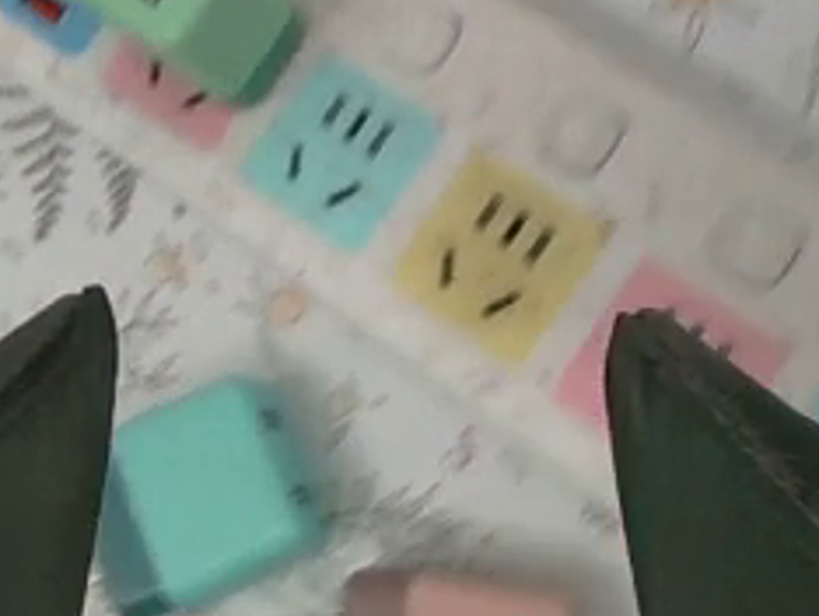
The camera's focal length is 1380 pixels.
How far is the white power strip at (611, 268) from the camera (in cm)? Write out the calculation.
Physical size ≈ 7.6 cm
Edge pixels: (514, 428), (709, 108)
Apparent size = √((709 − 514)² + (428 − 108)²) = 375 px
Depth = focal length × physical size / apparent size = 1380 × 7.6 / 375 = 28.0 cm
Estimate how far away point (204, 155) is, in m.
0.31
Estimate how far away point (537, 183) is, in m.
0.28
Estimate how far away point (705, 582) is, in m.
0.10
